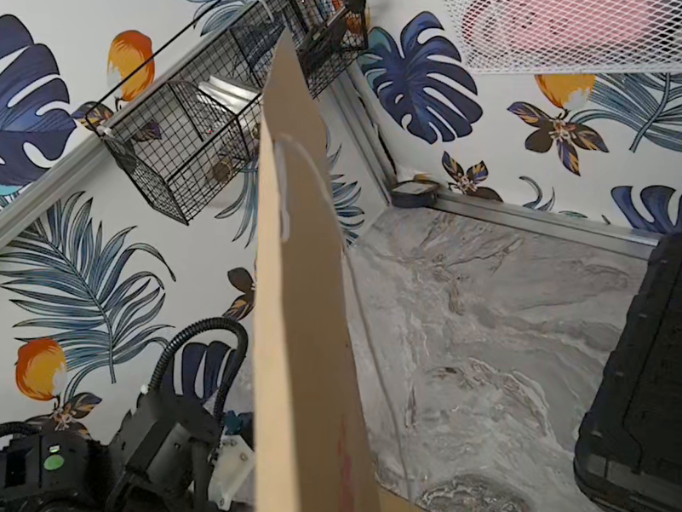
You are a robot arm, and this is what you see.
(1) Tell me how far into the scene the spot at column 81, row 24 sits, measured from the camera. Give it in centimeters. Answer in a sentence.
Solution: From where the picture was taken, the spot at column 81, row 24 is about 69.0 centimetres away.
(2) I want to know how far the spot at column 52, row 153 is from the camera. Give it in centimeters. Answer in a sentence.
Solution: The image puts the spot at column 52, row 153 at a depth of 69.9 centimetres.
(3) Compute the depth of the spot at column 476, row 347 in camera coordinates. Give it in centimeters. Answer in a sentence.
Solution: Looking through the camera, the spot at column 476, row 347 is about 74.6 centimetres away.
